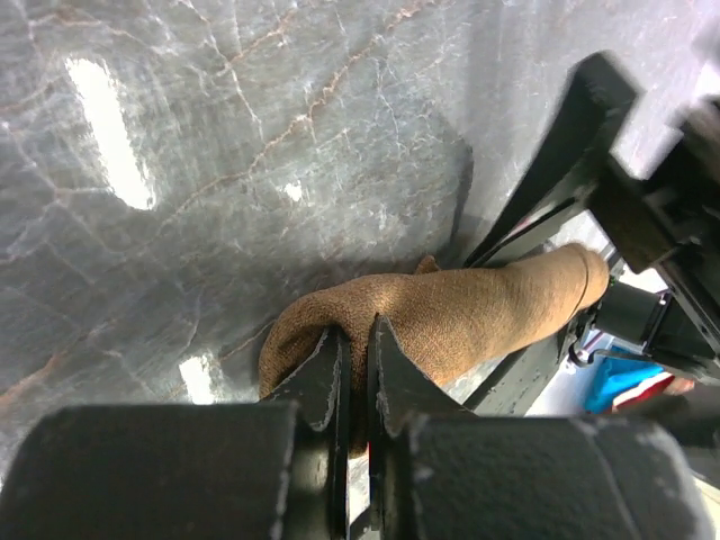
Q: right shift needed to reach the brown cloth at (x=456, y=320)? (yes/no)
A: yes
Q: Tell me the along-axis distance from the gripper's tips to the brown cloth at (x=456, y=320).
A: About 1.5 centimetres along the axis.
